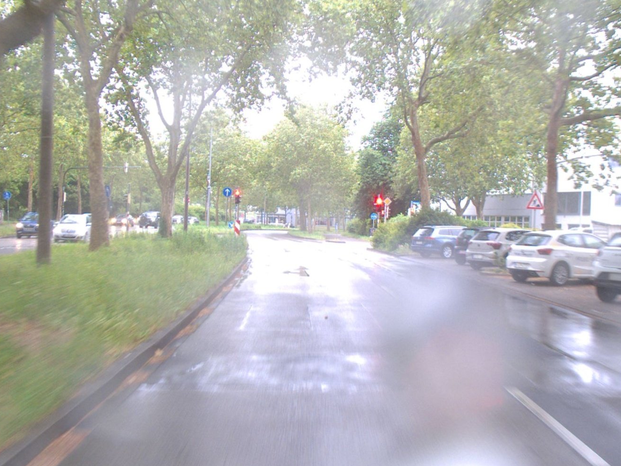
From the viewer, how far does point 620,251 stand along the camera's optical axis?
15.4 m

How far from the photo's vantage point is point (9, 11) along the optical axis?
38.3 feet

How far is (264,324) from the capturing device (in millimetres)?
10680

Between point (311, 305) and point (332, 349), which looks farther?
point (311, 305)

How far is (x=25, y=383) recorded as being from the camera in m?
5.53

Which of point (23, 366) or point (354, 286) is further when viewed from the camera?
point (354, 286)

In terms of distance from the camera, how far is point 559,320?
66.9ft

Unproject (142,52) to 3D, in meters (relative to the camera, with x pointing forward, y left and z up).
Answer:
(27.74, 6.05, 6.20)

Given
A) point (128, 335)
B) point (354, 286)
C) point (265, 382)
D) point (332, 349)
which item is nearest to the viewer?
point (265, 382)

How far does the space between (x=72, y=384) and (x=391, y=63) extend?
3048cm

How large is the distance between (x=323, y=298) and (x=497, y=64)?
13564 mm

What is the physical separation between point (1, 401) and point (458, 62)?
20.3 meters

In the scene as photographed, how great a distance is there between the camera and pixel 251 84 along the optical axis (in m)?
43.2

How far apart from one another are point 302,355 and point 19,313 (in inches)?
131

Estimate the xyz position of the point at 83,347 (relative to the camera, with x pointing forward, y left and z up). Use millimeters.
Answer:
(6870, 2005, -958)

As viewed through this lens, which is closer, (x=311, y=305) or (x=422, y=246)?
(x=311, y=305)

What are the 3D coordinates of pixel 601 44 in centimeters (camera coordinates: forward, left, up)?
(2105, -821, 505)

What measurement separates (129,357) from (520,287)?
13.8 meters

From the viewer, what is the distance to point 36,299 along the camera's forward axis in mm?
9696

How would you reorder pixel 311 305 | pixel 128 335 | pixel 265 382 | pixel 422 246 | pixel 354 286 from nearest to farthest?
pixel 265 382
pixel 128 335
pixel 311 305
pixel 354 286
pixel 422 246

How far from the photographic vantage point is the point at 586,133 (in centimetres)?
2785

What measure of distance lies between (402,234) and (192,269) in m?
24.5

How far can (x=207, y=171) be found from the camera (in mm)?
79608
